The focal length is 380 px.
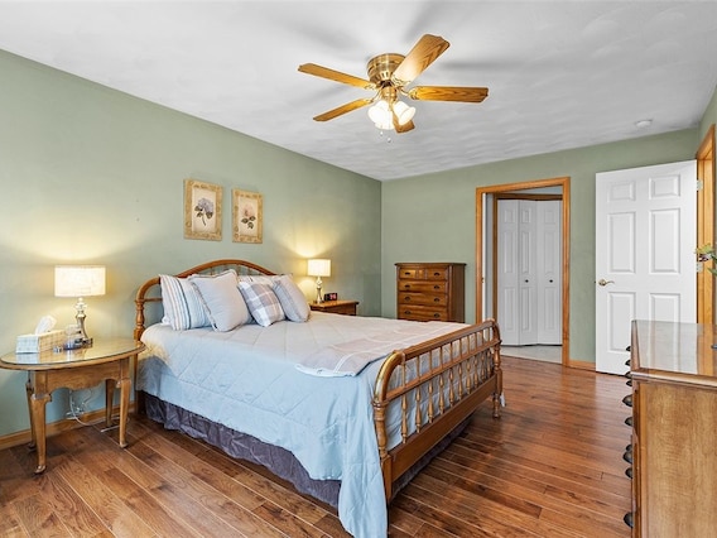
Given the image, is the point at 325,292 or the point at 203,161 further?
the point at 325,292

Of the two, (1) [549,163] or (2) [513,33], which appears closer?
(2) [513,33]

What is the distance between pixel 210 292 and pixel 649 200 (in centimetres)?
425

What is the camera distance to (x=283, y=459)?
78.3 inches

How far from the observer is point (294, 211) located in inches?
174

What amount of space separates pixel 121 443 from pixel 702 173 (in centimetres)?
528

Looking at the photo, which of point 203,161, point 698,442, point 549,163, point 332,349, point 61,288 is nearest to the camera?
point 698,442

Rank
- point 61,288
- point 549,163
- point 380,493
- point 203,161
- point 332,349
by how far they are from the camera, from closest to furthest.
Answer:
point 380,493
point 332,349
point 61,288
point 203,161
point 549,163

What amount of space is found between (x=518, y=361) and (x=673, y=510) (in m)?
3.74

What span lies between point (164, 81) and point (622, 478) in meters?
3.88

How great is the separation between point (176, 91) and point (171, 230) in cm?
113

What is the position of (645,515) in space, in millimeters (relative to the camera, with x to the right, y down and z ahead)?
(869, 747, 1153)

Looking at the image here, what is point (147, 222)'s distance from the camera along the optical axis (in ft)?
10.2

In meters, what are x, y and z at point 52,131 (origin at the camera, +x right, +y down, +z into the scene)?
(-2.13, -0.95, 2.59)

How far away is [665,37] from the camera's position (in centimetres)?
225

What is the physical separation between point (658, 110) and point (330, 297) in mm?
3759

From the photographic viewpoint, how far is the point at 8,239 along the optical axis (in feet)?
7.85

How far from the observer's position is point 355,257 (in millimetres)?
5387

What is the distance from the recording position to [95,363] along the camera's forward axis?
217 cm

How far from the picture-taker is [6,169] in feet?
7.84

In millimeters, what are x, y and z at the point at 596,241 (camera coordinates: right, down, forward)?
(2587, -295, 4139)

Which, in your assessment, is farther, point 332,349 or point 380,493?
point 332,349

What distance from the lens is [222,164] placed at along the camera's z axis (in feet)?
12.0
